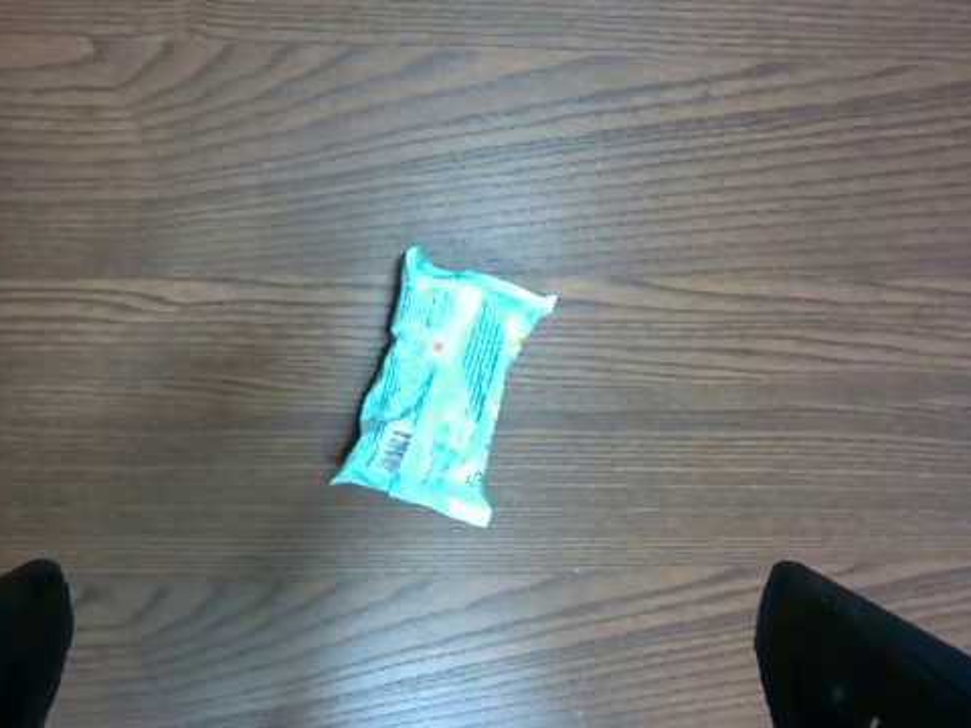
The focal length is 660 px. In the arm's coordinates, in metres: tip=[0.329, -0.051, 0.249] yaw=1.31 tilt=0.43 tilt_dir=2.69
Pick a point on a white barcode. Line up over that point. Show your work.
White barcode: at (397, 443)
Where the gripper would land: (358, 417)
Offset right in the picture ≈ 0.020 m
Offset up in the picture ≈ -0.012 m
Picture right, in the arm's axes = (cos(yaw), sin(yaw)) = (cos(1.31), sin(1.31)) = (0.258, 0.966)
Picture up, in the arm's axes = (-sin(yaw), cos(yaw)) = (-0.966, 0.258)
Move = offset right × picture right + offset up × picture up = 0.020 × (0.258, 0.966) + (-0.012) × (-0.966, 0.258) = (0.017, 0.016) m
New position = tip + move = (0.329, -0.051) + (0.017, 0.016) = (0.346, -0.035) m
Distance to move = √(0.017² + 0.016²) = 0.023 m
Lined up before the move (within 0.02 m)? 0.023 ≥ 0.02, so no
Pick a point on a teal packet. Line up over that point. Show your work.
Teal packet: at (466, 316)
Where the gripper would land: (358, 417)
Offset right in the picture ≈ 0.053 m
Offset up in the picture ≈ 0.051 m
Picture right, in the arm's axes = (cos(yaw), sin(yaw)) = (cos(1.31), sin(1.31)) = (0.258, 0.966)
Picture up, in the arm's axes = (-sin(yaw), cos(yaw)) = (-0.966, 0.258)
Move = offset right × picture right + offset up × picture up = 0.053 × (0.258, 0.966) + 0.051 × (-0.966, 0.258) = (-0.036, 0.064) m
New position = tip + move = (0.329, -0.051) + (-0.036, 0.064) = (0.293, 0.013) m
Distance to move = √((-0.036)² + 0.064²) = 0.073 m
Lined up before the move (within 0.02 m)? 0.073 ≥ 0.02, so no
